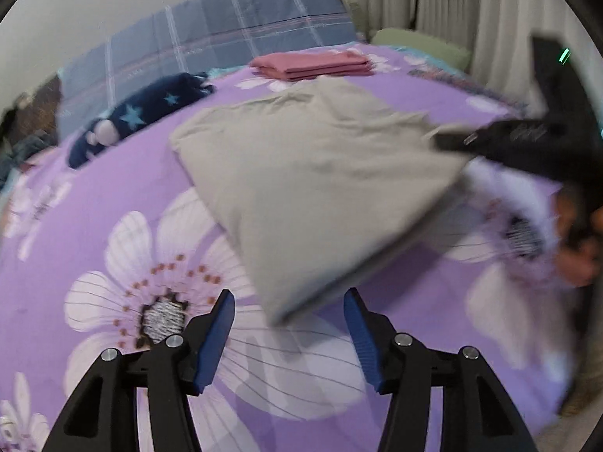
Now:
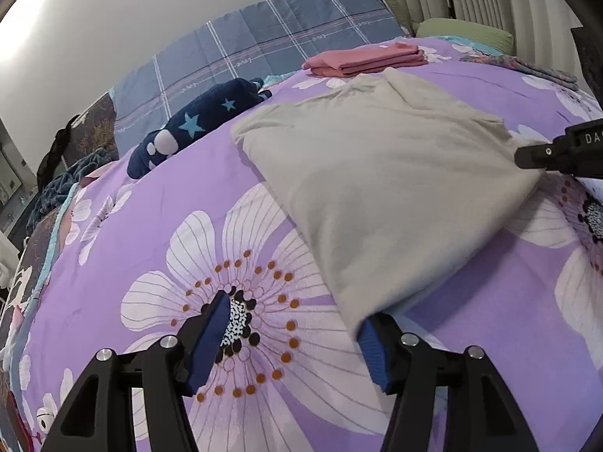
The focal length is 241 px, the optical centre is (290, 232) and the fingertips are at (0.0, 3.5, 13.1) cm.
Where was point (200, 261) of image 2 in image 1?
[137, 262]
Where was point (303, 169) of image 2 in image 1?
[231, 175]
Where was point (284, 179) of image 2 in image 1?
[212, 184]
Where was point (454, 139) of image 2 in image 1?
[377, 149]
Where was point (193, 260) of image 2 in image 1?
[130, 261]
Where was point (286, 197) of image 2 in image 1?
[213, 202]
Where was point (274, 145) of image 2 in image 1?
[208, 151]
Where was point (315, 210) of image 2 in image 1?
[239, 215]
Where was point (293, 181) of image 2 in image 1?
[219, 186]
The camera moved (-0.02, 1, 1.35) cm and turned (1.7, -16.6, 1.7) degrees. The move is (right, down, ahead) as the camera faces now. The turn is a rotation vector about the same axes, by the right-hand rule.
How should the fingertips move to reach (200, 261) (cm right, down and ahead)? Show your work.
In image 1: (137, 262)
Lens distortion: too large to triangulate
Depth ~ 18.0 cm
Right of the camera ~ -7.2 cm
Down from the camera ~ 2.3 cm
From the fingertips = (right, down, depth) - fingertips = (-7.2, 2.3, 18.0) - (0.0, 3.5, 13.1) = (-7.2, -1.2, 4.9) cm
Would the fingertips close on that exact spot? no
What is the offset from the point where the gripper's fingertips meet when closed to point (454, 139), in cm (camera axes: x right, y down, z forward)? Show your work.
In image 1: (377, 149)
Lens distortion: too large to triangulate
Depth ~ 14.7 cm
Right of the camera ~ 12.9 cm
Down from the camera ~ -7.4 cm
From the fingertips = (right, down, depth) - fingertips = (12.9, -7.4, 14.7) - (0.0, 3.5, 13.1) = (12.9, -10.9, 1.6) cm
Would the fingertips close on that exact spot? no
